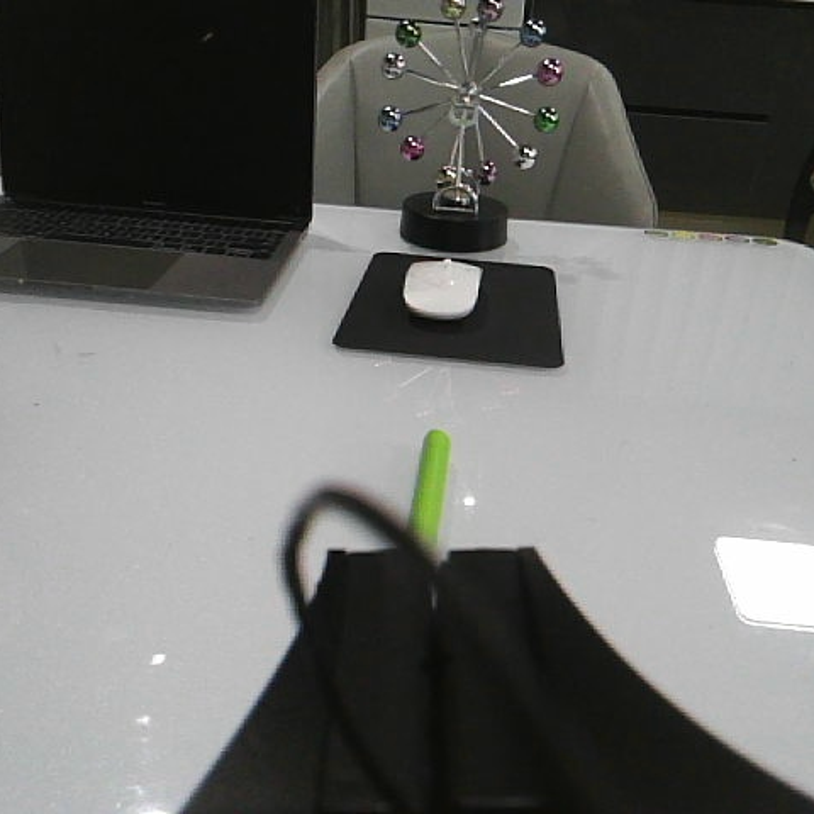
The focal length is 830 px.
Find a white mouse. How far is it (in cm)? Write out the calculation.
Location: (441, 289)
Opposite edges: (404, 283), (478, 293)
Size in pixels = √((478 − 404)² + (293 − 283)²) = 75 px
Real size ≈ 5.8 cm
Depth = focal length × real size ÷ size in pixels = 830 × 5.8 ÷ 75 = 64.2 cm
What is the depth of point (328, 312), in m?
0.636
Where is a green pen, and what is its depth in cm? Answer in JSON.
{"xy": [426, 516], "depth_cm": 39.9}
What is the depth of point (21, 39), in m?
0.767
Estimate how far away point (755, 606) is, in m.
0.374
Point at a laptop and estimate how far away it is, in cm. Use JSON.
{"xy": [158, 117], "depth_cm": 78.1}
